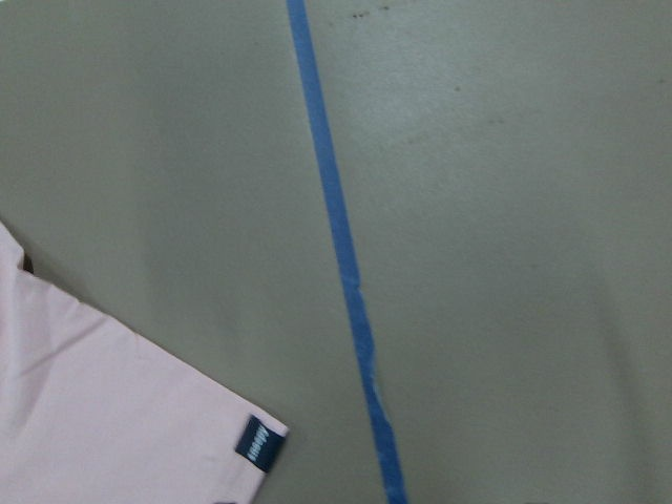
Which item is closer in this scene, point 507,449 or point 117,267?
point 507,449

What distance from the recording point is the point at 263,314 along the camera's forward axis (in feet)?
0.835

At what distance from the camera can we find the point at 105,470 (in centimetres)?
25.2

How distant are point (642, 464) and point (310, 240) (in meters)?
0.187

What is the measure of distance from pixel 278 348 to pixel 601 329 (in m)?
0.157

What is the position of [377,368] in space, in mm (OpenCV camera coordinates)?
(20, 59, 242)

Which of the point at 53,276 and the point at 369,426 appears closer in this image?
the point at 369,426

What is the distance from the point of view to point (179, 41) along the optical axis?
288 mm

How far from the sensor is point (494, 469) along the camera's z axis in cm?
22.7

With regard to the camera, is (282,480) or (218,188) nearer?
(282,480)

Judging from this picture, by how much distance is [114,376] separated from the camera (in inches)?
10.24

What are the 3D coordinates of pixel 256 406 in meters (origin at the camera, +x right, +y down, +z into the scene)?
(-0.041, 0.080, 0.247)

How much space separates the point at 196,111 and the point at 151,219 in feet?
0.220

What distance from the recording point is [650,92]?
246mm

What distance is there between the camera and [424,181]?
0.254 meters

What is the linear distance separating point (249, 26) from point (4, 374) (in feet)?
0.785

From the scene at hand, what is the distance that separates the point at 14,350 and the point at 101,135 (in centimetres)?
13.0

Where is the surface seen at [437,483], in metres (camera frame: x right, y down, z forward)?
(0.047, 0.110, 0.230)

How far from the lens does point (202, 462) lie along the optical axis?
246 mm

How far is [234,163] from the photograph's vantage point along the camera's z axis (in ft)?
0.889

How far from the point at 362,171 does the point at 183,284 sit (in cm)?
11.5
